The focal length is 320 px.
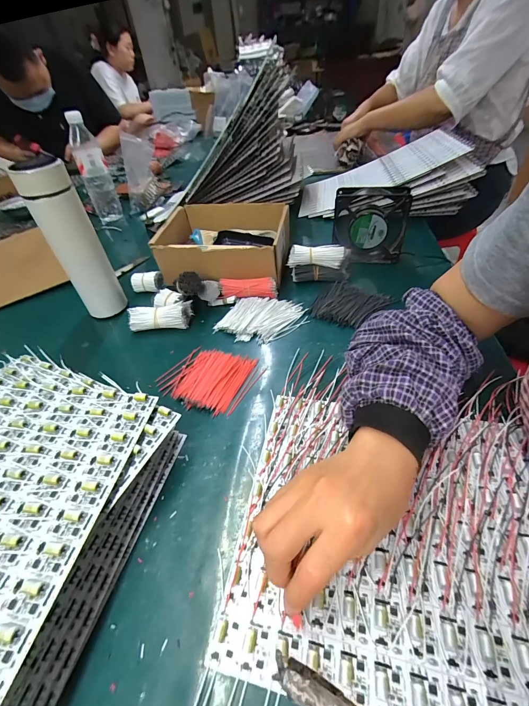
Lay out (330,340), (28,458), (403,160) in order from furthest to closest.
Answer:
(403,160) → (330,340) → (28,458)

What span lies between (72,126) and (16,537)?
3.025 feet

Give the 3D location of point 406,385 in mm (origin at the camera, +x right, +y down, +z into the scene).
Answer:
(124, 28, 277)

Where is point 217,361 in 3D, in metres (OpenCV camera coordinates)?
(-0.063, 0.012, 0.428)

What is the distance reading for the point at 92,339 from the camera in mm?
514

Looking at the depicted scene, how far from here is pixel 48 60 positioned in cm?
142.2

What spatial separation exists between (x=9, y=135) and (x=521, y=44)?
77.76 inches

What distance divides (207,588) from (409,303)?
0.34 metres

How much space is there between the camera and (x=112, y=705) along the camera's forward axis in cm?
21.4

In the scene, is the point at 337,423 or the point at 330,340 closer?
the point at 337,423

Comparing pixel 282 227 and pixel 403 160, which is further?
pixel 403 160

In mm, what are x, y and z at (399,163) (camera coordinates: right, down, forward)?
(374, -522, 870)

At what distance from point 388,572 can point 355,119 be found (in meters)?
1.14

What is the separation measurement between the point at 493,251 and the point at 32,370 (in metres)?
0.50

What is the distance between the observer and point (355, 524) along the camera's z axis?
0.19 metres

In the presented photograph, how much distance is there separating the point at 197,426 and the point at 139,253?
2.341 ft

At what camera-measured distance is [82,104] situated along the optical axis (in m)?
1.61

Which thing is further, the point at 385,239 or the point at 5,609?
the point at 385,239

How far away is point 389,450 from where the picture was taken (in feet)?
0.82

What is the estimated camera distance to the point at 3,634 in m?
0.19

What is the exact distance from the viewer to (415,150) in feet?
2.78

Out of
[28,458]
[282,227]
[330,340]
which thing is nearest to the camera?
[28,458]

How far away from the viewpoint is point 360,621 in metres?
0.23
